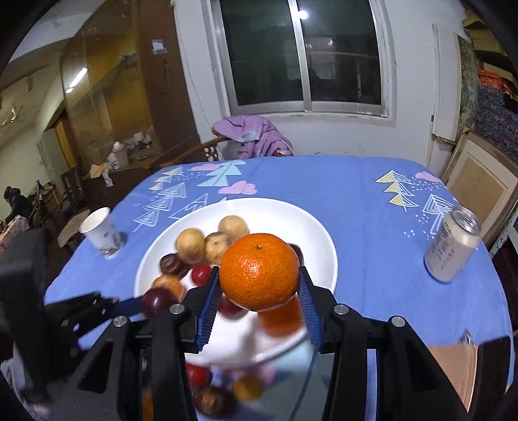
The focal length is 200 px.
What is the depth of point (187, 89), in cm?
113.7
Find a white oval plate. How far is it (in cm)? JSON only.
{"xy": [238, 344], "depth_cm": 17.2}
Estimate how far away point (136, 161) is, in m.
1.08
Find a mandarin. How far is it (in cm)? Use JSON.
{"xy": [259, 266], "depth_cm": 9.8}
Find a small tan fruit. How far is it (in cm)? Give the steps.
Position in the image: (189, 243)
Edges: (189, 228), (189, 264)
Apparent size = 264 − 228 = 36 px
Actual size ≈ 4.5 cm
Depth = focal length × actual size ÷ apparent size = 200 × 4.5 ÷ 36 = 25.0 cm
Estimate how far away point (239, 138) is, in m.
1.03
